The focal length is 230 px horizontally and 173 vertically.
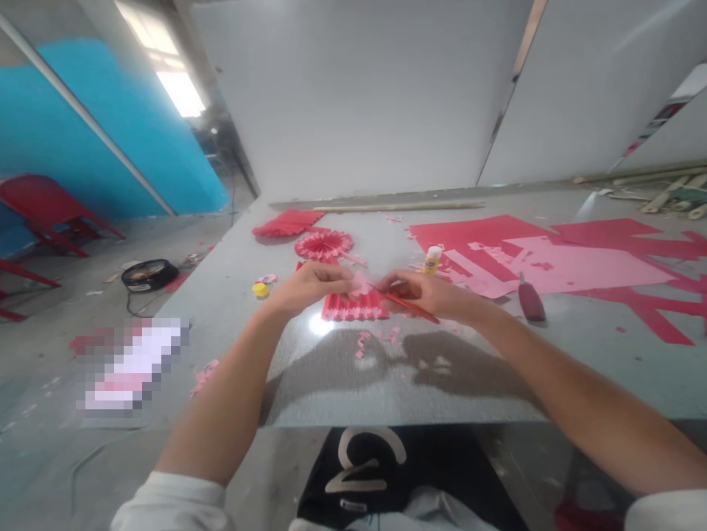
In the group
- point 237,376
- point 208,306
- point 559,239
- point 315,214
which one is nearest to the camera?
point 237,376

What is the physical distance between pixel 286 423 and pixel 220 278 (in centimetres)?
40.8

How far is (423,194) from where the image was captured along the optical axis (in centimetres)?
89.5

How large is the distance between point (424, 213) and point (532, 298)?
0.457 meters

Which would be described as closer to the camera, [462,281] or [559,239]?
[462,281]

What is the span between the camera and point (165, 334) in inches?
14.99

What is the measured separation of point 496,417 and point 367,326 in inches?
8.15

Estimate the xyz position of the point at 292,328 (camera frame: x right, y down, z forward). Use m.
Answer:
(-0.105, 0.145, 0.400)

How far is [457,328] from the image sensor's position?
381mm

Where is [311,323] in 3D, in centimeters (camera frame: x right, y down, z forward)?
(-7.2, 13.3, 40.1)

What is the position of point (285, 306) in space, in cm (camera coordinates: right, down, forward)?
(-7.9, 6.4, 27.0)

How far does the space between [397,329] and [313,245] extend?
351 mm

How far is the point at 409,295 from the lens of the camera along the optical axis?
0.328 metres

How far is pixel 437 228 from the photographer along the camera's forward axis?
66.3 centimetres

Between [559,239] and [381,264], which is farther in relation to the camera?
[559,239]

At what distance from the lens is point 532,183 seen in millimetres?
906

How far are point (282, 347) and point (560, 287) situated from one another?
20.35 inches

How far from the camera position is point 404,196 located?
0.887 m

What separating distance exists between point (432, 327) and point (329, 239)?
383 mm

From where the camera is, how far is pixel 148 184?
2.731 metres

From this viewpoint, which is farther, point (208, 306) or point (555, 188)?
point (555, 188)

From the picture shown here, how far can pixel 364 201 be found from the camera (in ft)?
2.880

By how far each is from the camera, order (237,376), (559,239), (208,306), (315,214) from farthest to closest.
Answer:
(315,214)
(559,239)
(208,306)
(237,376)
